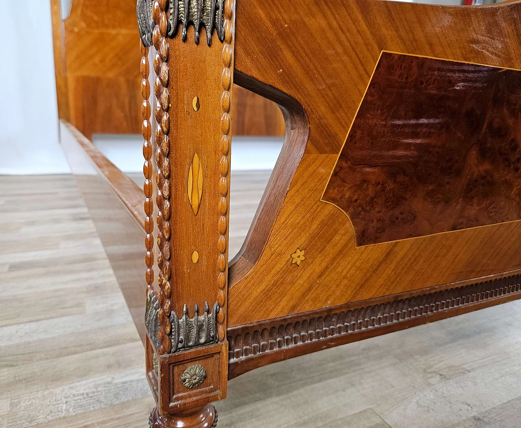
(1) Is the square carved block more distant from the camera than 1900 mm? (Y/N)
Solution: N
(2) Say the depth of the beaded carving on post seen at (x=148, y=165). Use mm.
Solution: Approximately 786 mm
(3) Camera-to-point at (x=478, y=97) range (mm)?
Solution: Approximately 917 mm
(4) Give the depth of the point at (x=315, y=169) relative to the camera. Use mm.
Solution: Approximately 838 mm
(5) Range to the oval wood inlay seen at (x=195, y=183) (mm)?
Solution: Approximately 776 mm
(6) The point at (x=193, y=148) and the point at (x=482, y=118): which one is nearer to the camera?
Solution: The point at (x=193, y=148)
